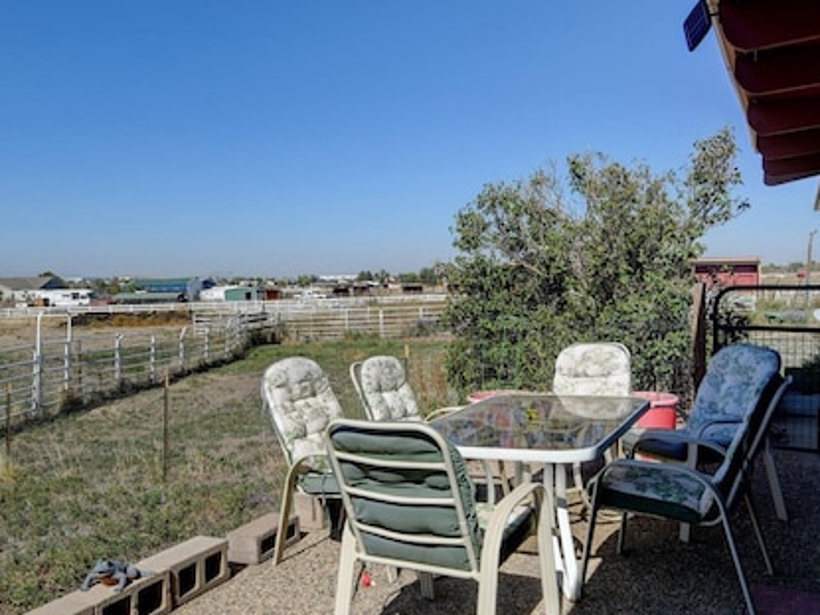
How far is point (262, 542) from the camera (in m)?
3.316
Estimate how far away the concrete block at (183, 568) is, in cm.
297.7
